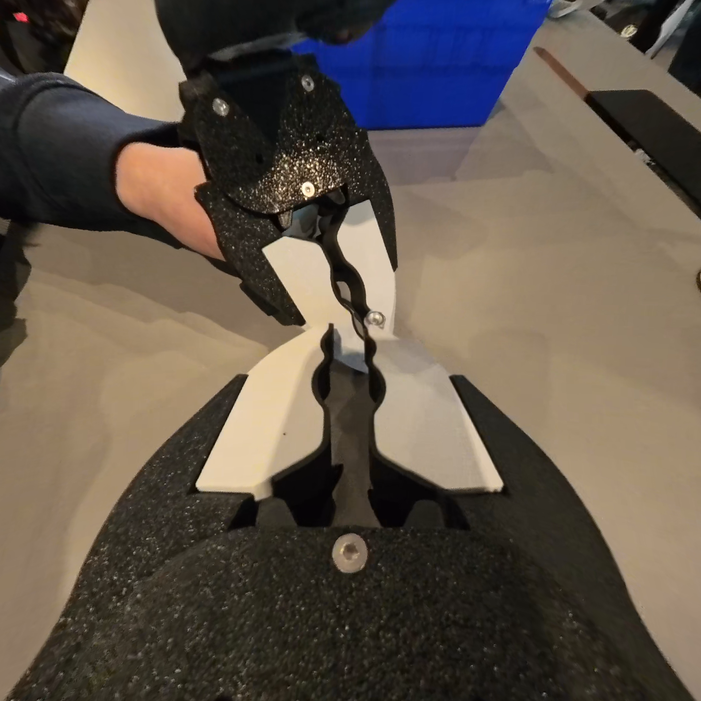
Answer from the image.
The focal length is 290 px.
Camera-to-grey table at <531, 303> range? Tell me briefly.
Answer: Looks like 8.7 in.
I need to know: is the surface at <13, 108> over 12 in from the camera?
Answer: No
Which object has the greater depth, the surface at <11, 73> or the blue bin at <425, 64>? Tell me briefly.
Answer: I'd go with the surface at <11, 73>.
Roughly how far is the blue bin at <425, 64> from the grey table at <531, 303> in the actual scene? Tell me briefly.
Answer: It comes to 8.9 in.
